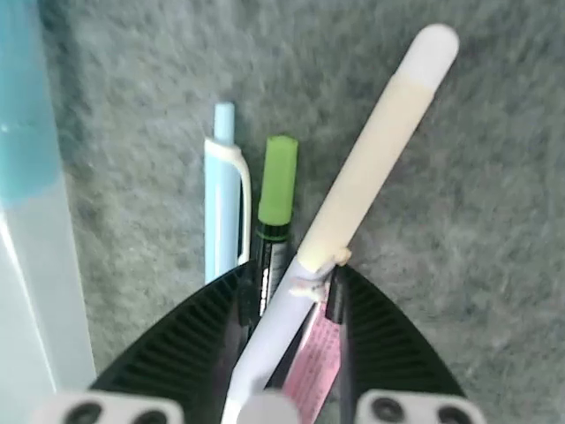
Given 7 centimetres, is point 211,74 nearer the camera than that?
no
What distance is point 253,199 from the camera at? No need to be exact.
About 13 centimetres.
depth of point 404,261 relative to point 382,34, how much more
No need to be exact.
Estimated 3 centimetres.
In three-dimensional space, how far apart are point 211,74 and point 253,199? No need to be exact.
About 4 centimetres.
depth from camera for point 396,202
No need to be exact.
Roughly 12 centimetres.
